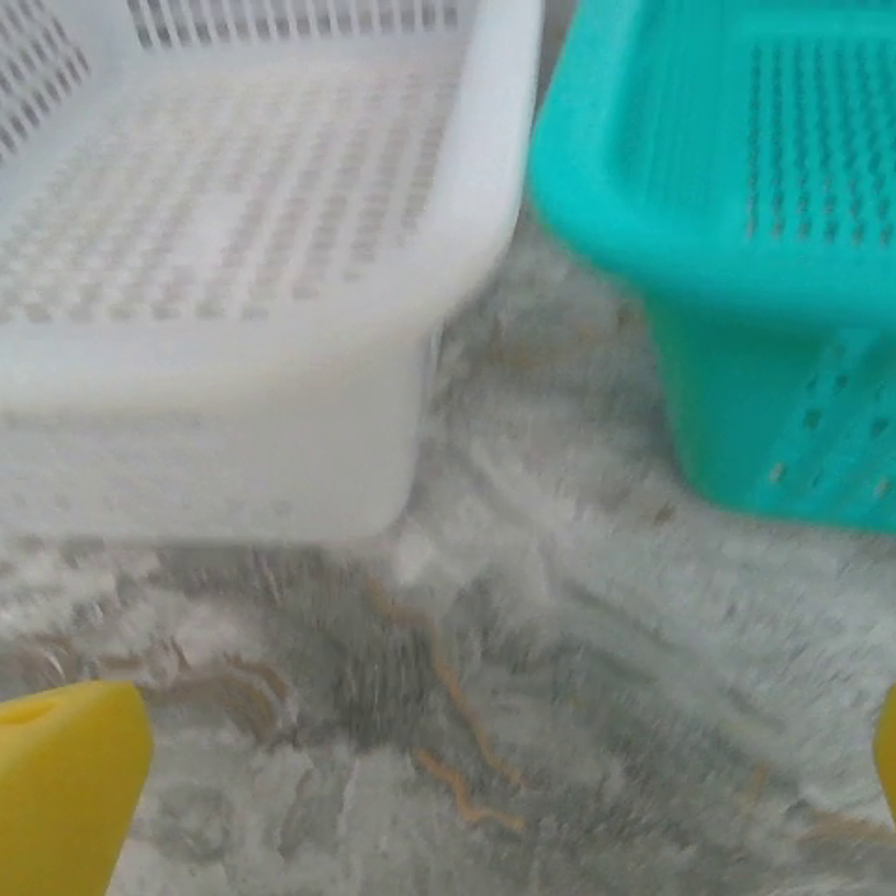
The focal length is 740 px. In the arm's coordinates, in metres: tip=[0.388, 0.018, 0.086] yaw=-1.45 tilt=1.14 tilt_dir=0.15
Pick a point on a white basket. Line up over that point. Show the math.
White basket: pixel (195, 224)
Where the gripper would land: (531, 846)
Error right in the picture ≈ -0.126 m
Error up in the picture ≈ 0.216 m
Picture right, in the arm's axes = (cos(yaw), sin(yaw)) = (cos(-1.45), sin(-1.45)) = (0.121, -0.993)
Picture up, in the arm's axes = (-sin(yaw), cos(yaw)) = (0.993, 0.121)
Move = error right * picture right + error up * picture up = -0.126 * (0.121, -0.993) + 0.216 * (0.993, 0.121) = (0.199, 0.151) m
Target = tip + move = (0.388, 0.018) + (0.199, 0.151) = (0.587, 0.169) m
Distance to move = sqrt(0.199^2 + 0.151^2) = 0.250 m
Lined up before moving (within 0.02 m)? 0.250 >= 0.02, so no
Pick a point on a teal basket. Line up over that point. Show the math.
Teal basket: pixel (833, 187)
Where the gripper would land: (531, 846)
Error right in the picture ≈ 0.117 m
Error up in the picture ≈ 0.214 m
Picture right, in the arm's axes = (cos(yaw), sin(yaw)) = (cos(-1.45), sin(-1.45)) = (0.121, -0.993)
Picture up, in the arm's axes = (-sin(yaw), cos(yaw)) = (0.993, 0.121)
Move = error right * picture right + error up * picture up = 0.117 * (0.121, -0.993) + 0.214 * (0.993, 0.121) = (0.227, -0.090) m
Target = tip + move = (0.388, 0.018) + (0.227, -0.090) = (0.615, -0.072) m
Distance to move = sqrt(0.227^2 + (-0.090)^2) = 0.244 m
Lined up before moving (within 0.02 m)? 0.244 >= 0.02, so no
